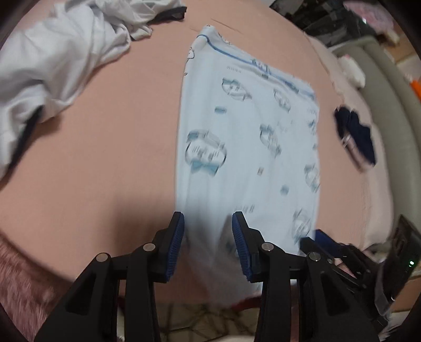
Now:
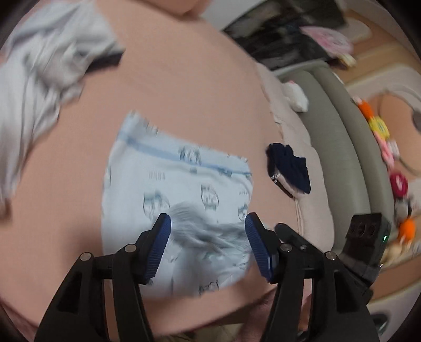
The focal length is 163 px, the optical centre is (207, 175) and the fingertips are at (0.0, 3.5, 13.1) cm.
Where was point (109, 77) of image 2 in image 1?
[175, 26]
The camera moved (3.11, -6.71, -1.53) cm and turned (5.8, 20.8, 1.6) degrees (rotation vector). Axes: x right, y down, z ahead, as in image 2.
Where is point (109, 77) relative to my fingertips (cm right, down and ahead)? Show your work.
In image 1: (175, 26)
Lens distortion: too large to triangulate
Estimated depth ≈ 17.7 cm
Right of the camera ≈ -14.7 cm
Down from the camera ≈ -14.6 cm
From the fingertips = (right, down, depth) - fingertips = (-14.7, -14.6, 17.7) - (0.0, 3.5, 13.1) = (-14.7, -18.1, 4.6) cm
Would the fingertips close on that exact spot? no
